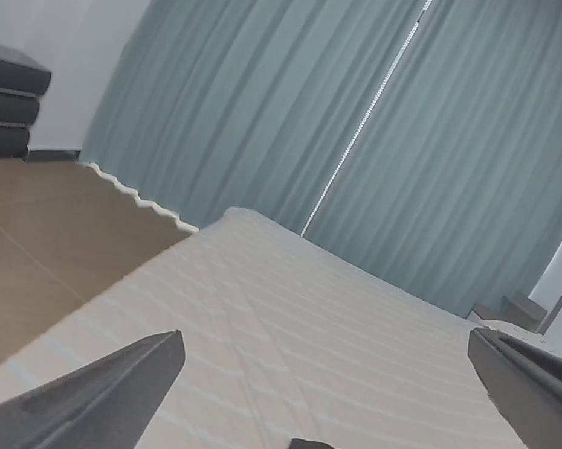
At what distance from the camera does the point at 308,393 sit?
0.602 metres

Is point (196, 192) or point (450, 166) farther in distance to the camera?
point (196, 192)

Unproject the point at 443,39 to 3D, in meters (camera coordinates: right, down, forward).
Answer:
(0.972, -1.117, 1.544)

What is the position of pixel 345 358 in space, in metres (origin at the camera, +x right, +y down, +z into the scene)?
(0.158, 0.349, 0.779)

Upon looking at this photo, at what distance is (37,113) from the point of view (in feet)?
4.971

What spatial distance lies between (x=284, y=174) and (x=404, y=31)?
115.0cm

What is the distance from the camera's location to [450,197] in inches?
69.44

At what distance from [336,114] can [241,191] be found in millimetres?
737

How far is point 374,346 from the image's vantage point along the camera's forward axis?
0.902 metres

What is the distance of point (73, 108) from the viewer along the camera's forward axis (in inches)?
68.80

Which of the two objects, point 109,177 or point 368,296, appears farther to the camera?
point 109,177

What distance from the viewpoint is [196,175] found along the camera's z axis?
1.955 meters

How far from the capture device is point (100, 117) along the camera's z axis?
6.437 ft

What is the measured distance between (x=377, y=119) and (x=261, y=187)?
31.92 inches

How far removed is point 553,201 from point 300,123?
1808mm

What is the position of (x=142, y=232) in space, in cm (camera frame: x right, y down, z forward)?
(-78.9, 5.5, 175.5)

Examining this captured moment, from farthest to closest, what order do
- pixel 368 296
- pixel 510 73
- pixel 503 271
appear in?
pixel 503 271
pixel 510 73
pixel 368 296

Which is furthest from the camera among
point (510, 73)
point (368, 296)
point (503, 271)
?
point (503, 271)

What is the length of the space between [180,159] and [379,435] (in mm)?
1819

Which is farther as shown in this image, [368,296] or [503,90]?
[503,90]

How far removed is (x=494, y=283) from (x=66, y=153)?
3041 millimetres

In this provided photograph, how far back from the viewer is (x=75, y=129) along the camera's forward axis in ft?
6.146

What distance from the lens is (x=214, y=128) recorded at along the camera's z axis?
6.132 ft
